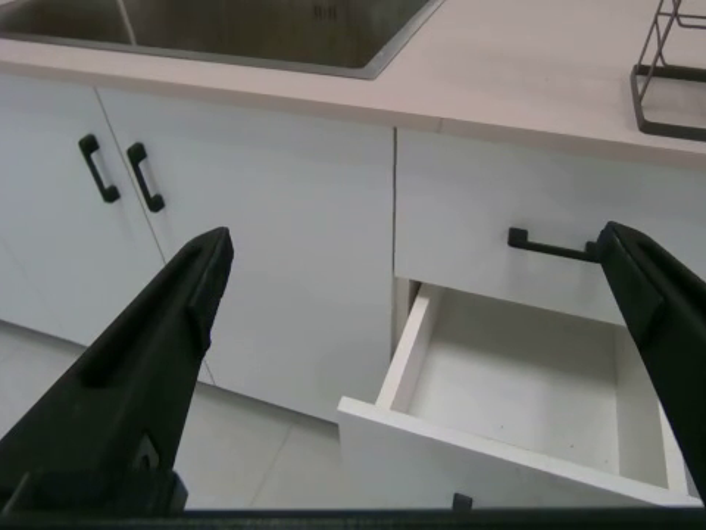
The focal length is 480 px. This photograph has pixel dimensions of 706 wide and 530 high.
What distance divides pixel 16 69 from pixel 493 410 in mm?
745

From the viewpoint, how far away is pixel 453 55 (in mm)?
598

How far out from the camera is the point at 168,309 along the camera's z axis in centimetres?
10.0

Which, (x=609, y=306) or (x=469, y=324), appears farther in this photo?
(x=469, y=324)

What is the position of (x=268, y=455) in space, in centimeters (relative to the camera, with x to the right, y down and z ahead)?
(-16.7, 37.7, 96.1)

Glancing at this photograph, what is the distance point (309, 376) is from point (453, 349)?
0.26 meters

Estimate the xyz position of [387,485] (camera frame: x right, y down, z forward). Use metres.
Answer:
(0.040, 0.257, 0.559)

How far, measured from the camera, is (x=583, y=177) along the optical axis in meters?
0.46

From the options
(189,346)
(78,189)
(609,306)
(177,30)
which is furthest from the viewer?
(177,30)

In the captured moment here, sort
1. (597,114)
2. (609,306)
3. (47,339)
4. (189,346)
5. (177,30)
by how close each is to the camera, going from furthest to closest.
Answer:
(47,339) → (177,30) → (609,306) → (597,114) → (189,346)

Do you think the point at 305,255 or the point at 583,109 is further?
the point at 305,255

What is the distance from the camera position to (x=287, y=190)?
0.60 metres

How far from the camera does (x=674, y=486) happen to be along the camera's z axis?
464mm

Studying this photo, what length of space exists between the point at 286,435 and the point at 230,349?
24.1 centimetres

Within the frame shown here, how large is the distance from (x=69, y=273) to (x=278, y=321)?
0.41 m

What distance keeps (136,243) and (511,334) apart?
0.60 metres

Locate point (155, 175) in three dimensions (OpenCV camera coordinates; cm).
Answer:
(-26.3, -11.8, 66.3)

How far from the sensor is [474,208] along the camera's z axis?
20.58 inches

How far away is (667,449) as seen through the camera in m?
0.49

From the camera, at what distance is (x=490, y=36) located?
66.6 cm

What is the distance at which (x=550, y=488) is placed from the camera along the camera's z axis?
1.477 ft

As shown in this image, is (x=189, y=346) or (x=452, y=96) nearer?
(x=189, y=346)

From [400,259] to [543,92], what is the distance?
249 millimetres
